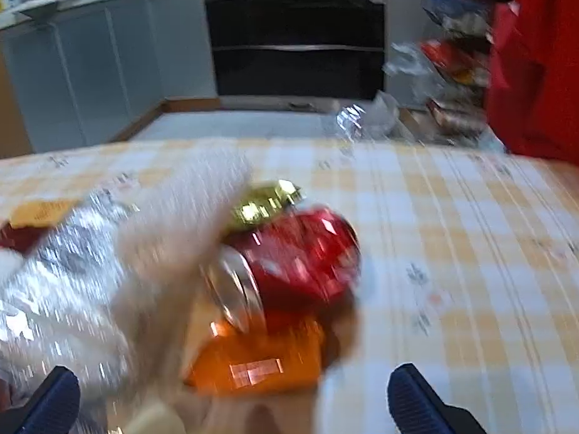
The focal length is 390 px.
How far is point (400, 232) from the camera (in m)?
0.322
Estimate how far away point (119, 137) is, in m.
1.759
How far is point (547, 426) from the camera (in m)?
0.165
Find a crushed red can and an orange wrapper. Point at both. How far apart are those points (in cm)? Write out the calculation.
Crushed red can: pixel (277, 272), depth: about 22.0 cm
Orange wrapper: pixel (284, 360), depth: about 20.6 cm
Offset across the image: about 4.8 cm
Depth offset = 22.0 - 20.6 = 1.4 cm
Total distance = sqrt(offset across the image^2 + depth offset^2) = sqrt(4.8^2 + 1.4^2) = 5.0 cm
